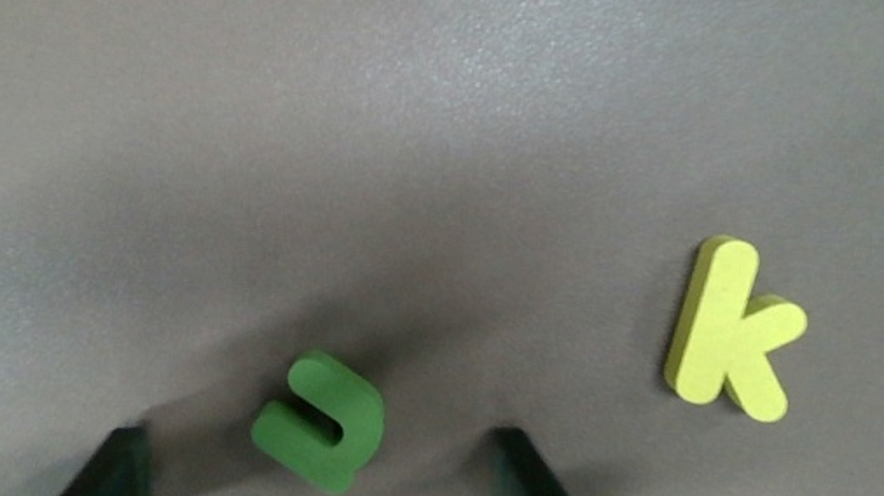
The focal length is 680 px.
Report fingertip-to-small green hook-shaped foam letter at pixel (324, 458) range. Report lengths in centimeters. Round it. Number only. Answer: 2
